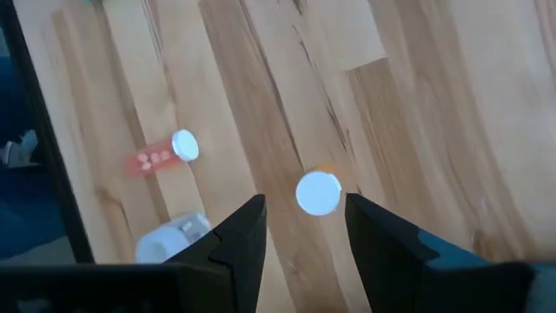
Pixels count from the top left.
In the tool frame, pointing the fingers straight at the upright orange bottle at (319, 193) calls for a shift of 11 millimeters right and 24 millimeters down.
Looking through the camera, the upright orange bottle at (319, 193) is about 169 millimeters away.
